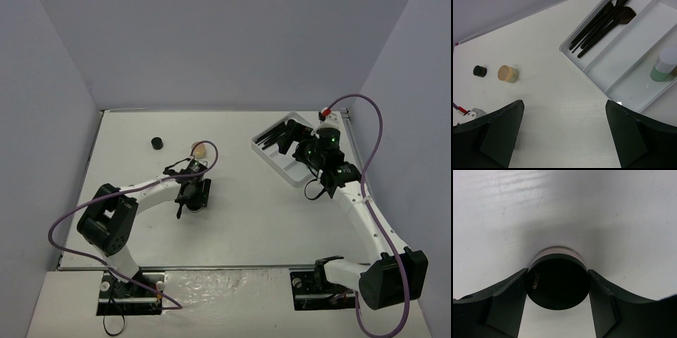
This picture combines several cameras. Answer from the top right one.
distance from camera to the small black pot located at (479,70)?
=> That's 0.56 m.
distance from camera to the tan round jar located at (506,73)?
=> That's 0.46 m.
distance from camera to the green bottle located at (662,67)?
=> That's 0.23 m.
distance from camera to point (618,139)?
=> That's 0.11 m.
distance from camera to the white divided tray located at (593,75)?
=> That's 0.38 m.
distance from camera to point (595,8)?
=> That's 0.38 m.
